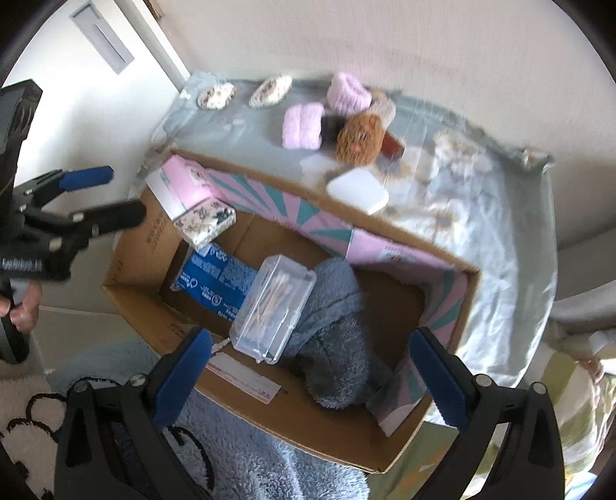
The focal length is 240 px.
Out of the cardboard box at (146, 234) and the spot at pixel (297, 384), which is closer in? spot at pixel (297, 384)
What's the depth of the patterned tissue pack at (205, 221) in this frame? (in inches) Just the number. 10.1
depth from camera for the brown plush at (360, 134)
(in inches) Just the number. 9.5
